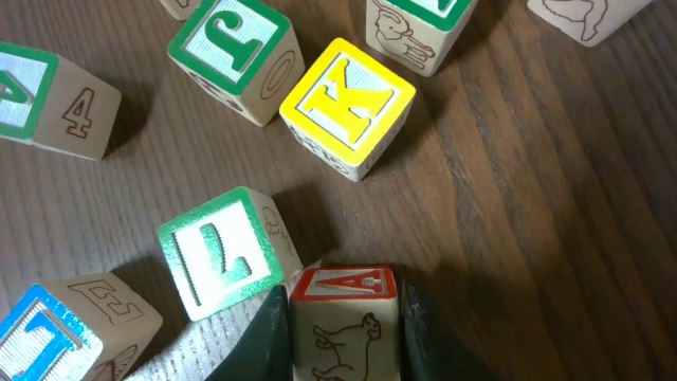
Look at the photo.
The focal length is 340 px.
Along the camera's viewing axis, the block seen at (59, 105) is 4.5 inches out.
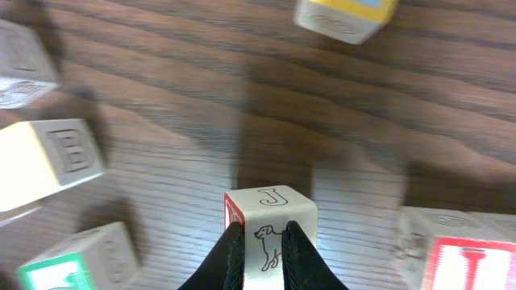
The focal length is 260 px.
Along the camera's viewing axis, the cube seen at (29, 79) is 4.4 inches out.
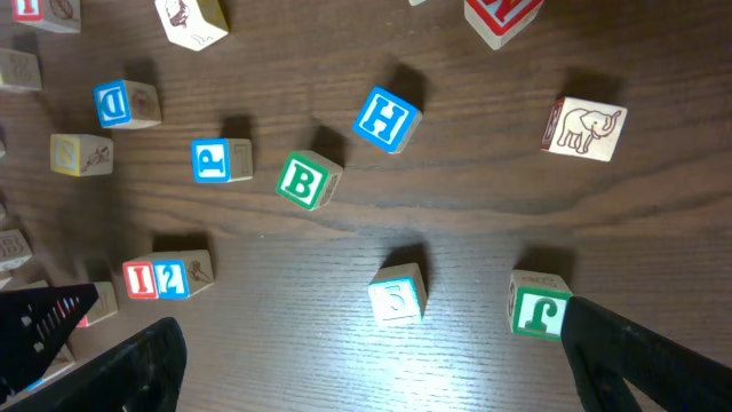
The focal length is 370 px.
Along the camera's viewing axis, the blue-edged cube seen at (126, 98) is 10.5 inches out.
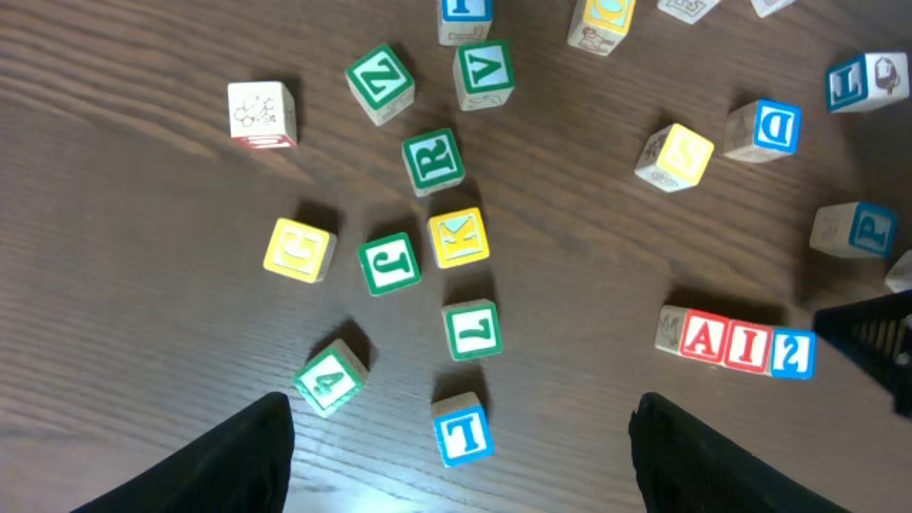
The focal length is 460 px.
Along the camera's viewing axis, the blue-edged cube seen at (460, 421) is 10.5 inches out.
